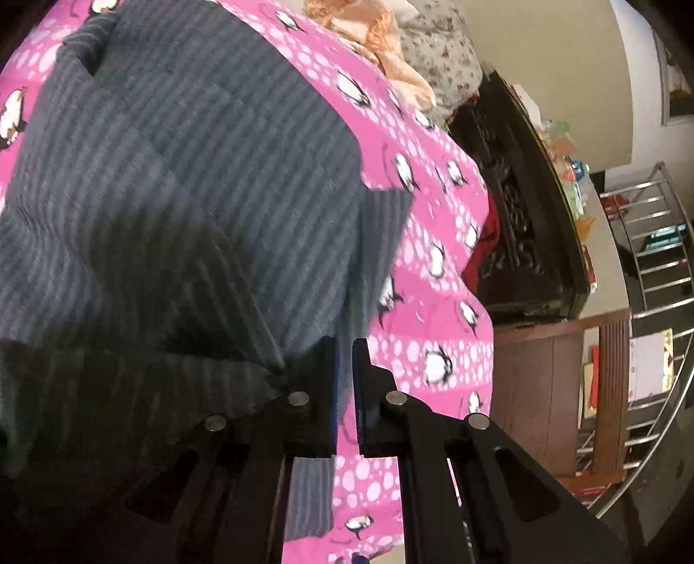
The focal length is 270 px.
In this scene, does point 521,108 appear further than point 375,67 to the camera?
Yes

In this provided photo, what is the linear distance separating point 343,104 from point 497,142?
825mm

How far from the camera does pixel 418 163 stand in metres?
0.309

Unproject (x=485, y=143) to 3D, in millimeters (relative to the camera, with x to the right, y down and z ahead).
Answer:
(521, -511, 779)

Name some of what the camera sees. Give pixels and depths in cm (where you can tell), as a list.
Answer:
- dark carved cabinet [520, 208]: 66.0 cm
- grey striped garment [173, 195]
- pink penguin blanket [434, 216]: 33.5 cm
- orange cloth [373, 38]
- metal rack [660, 269]

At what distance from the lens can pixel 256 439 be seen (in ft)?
0.193

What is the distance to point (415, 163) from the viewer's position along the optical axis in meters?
0.304

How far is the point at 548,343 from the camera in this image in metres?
0.447

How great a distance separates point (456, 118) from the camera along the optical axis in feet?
2.855

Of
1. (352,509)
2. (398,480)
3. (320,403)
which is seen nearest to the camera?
(320,403)

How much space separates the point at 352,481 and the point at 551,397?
1.586 feet

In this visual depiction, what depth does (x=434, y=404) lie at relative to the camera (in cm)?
29.5

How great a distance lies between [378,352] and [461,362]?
0.150 m

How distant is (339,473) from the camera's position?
0.213 metres

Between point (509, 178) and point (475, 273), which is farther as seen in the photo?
point (509, 178)

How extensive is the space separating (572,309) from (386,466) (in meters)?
0.702

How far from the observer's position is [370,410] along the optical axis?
7.5cm

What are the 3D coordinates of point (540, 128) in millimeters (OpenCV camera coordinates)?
(842, -662, 762)
